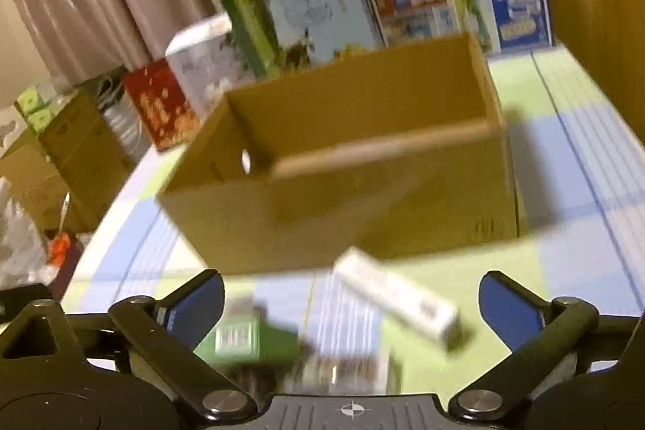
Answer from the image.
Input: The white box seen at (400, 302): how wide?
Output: 3.1 centimeters
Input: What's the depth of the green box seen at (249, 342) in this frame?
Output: 30.0 centimeters
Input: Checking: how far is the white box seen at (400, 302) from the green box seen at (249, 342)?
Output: 12.1 centimeters
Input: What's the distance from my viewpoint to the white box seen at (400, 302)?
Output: 33.2 centimeters
